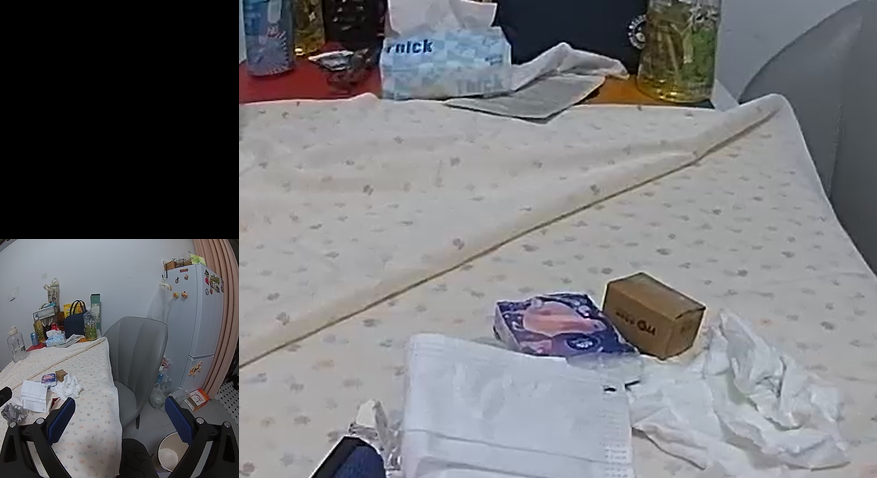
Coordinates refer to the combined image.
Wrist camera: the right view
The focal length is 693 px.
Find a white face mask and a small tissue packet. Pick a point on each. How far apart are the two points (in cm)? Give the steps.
White face mask: at (526, 463), depth: about 25.1 cm
Small tissue packet: at (560, 327), depth: about 35.0 cm
Gap in the image plane: about 4.1 cm
Depth gap = 35.0 - 25.1 = 9.9 cm
Total distance = sqrt(gap in the image plane^2 + depth gap^2) = sqrt(4.1^2 + 9.9^2) = 10.7 cm
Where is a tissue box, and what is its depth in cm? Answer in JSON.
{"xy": [442, 58], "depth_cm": 66.4}
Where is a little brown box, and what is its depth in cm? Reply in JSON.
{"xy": [655, 316], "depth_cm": 35.8}
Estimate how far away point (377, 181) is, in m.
0.493
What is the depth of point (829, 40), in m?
0.777
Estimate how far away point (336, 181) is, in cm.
47.8
